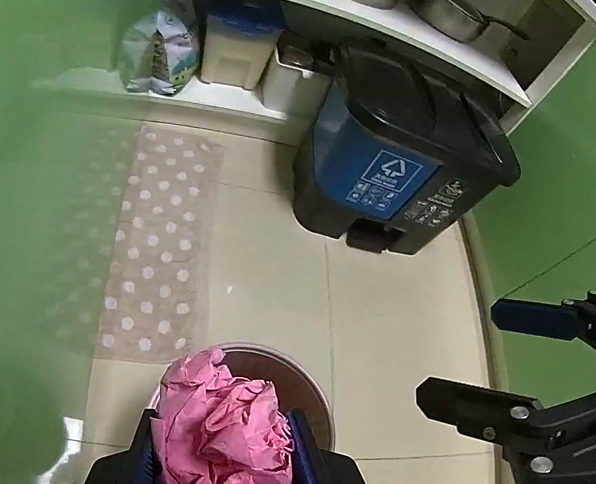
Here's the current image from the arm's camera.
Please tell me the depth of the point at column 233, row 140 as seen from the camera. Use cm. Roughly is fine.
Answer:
I'd estimate 102 centimeters.
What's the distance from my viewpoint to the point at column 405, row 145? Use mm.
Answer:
It's roughly 671 millimeters from the lens.
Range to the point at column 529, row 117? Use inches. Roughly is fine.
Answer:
About 36 inches.
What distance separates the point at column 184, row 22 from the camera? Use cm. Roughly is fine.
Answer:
I'd say 79 centimeters.
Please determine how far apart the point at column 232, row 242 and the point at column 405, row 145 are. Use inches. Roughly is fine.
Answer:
About 16 inches, straight-line.
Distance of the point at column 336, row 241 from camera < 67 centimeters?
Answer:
No
